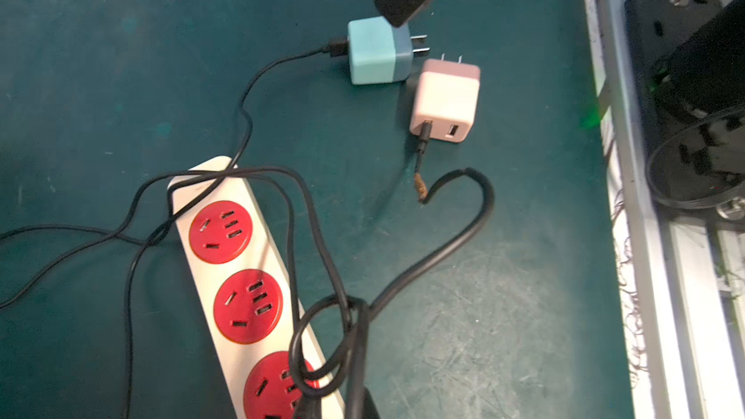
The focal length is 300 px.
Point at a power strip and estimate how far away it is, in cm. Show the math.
Location: (247, 306)
Edge pixels: (211, 335), (291, 309)
Apparent size = sqrt((291 - 211)^2 + (335 - 309)^2) = 84 px
Actual size ≈ 4.3 cm
Depth = focal length * actual size / apparent size = 300 * 4.3 / 84 = 15.4 cm
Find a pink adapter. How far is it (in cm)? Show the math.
Location: (447, 100)
Edge pixels: (415, 95), (476, 106)
Apparent size = sqrt((476 - 415)^2 + (106 - 95)^2) = 62 px
Actual size ≈ 4.0 cm
Depth = focal length * actual size / apparent size = 300 * 4.0 / 62 = 19.4 cm
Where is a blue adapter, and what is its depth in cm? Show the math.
Location: (375, 53)
Edge pixels: (348, 52), (413, 47)
Apparent size = sqrt((413 - 348)^2 + (52 - 47)^2) = 65 px
Actual size ≈ 4.6 cm
Depth = focal length * actual size / apparent size = 300 * 4.6 / 65 = 21.2 cm
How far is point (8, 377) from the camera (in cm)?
17.6
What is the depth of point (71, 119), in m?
0.231
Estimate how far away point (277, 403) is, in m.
0.143
